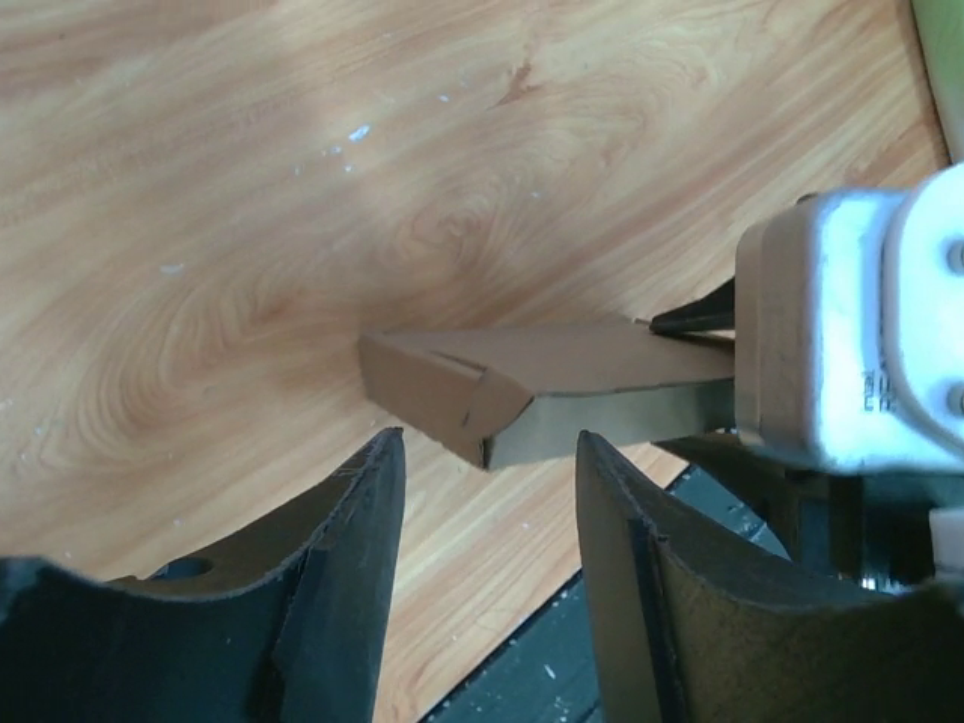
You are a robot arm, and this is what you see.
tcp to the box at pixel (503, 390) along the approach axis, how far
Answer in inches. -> 0.9
